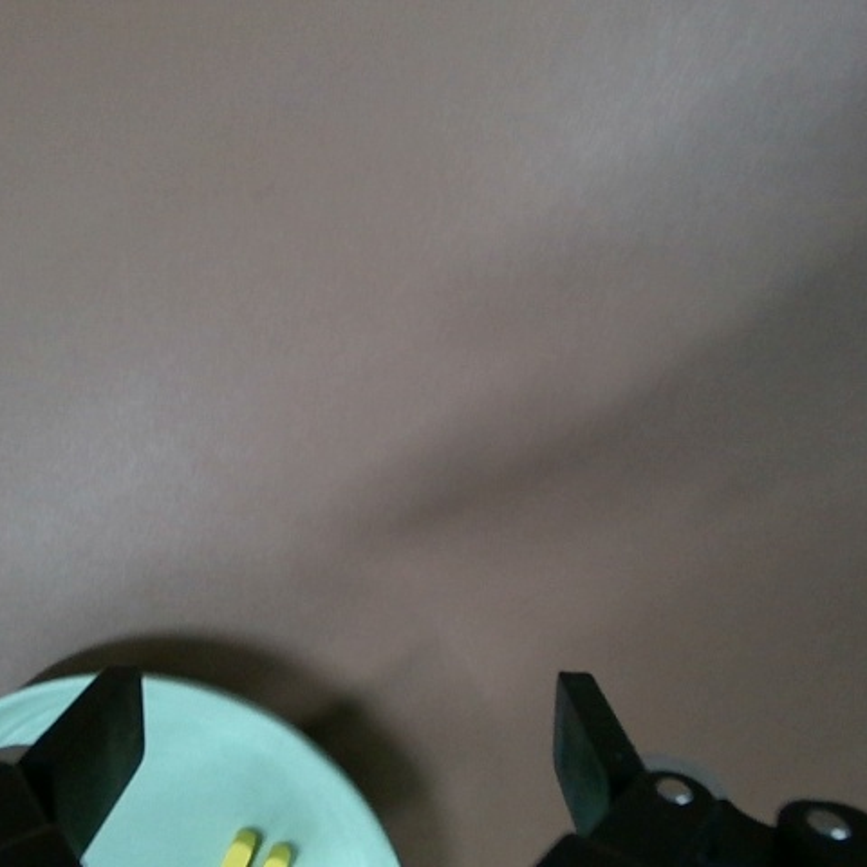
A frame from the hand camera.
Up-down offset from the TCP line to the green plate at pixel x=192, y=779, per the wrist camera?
Down by 73 mm
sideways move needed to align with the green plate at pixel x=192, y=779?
Left by 66 mm
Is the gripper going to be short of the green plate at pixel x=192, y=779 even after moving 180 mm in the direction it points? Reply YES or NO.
NO
